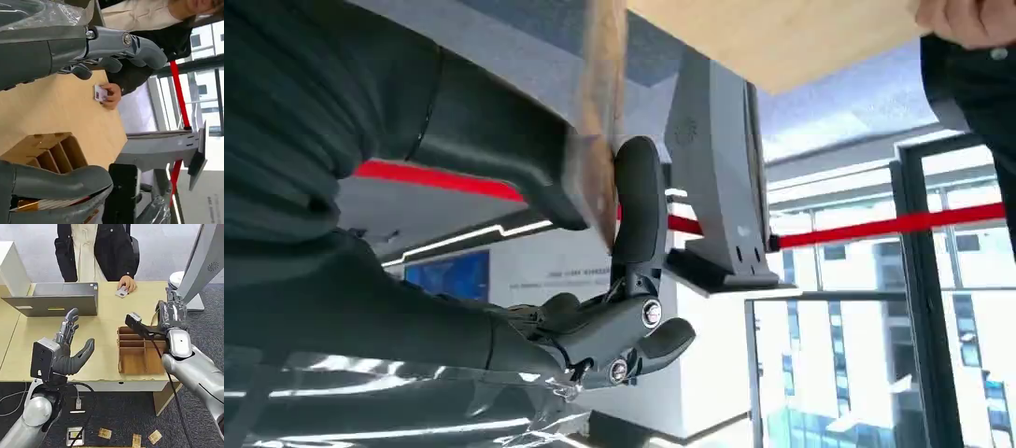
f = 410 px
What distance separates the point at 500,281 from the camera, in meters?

5.48

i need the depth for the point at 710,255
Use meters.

1.24

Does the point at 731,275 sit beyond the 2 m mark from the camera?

No.

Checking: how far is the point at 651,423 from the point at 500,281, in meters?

2.96

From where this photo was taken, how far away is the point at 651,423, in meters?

3.37

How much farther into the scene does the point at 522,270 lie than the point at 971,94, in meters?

4.57

